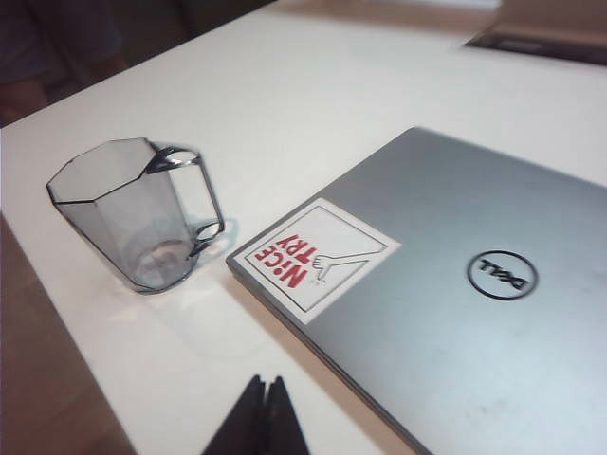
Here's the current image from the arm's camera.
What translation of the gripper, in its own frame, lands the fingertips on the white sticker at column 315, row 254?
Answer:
Right by 9 millimetres / down by 102 millimetres / forward by 198 millimetres.
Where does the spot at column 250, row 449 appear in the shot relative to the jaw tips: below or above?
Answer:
Below.
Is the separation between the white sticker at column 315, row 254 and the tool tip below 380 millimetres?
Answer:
Yes.
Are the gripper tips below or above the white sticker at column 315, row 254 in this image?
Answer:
Below.
